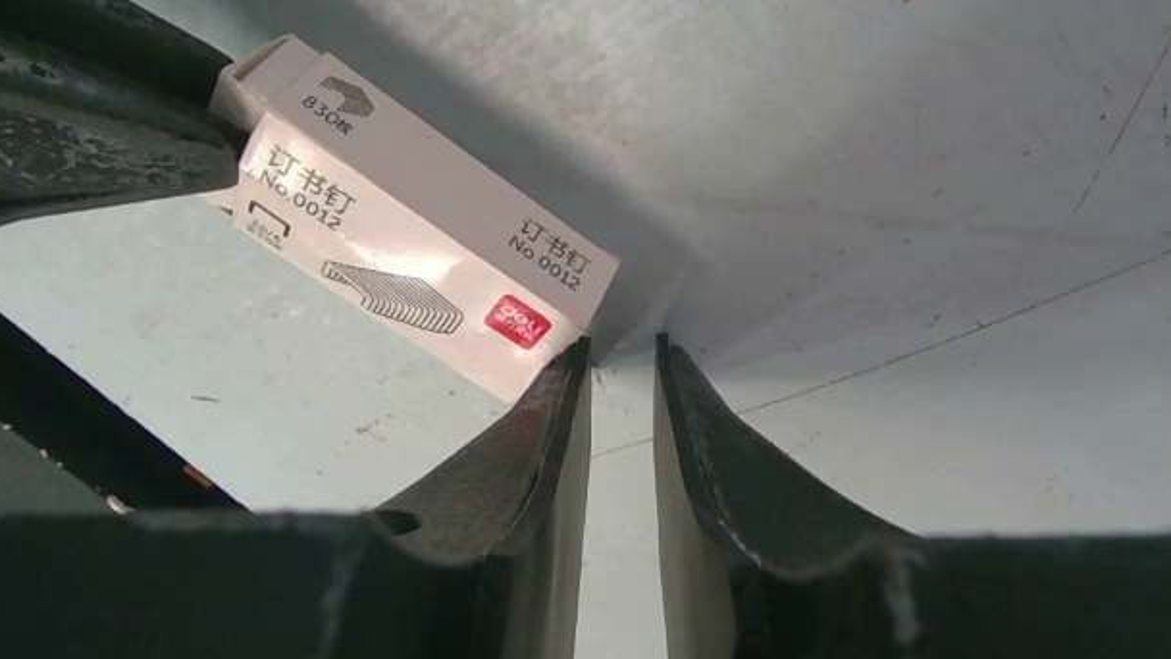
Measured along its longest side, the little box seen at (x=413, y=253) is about 0.061 m.
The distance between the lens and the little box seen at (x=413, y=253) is 0.122 m.
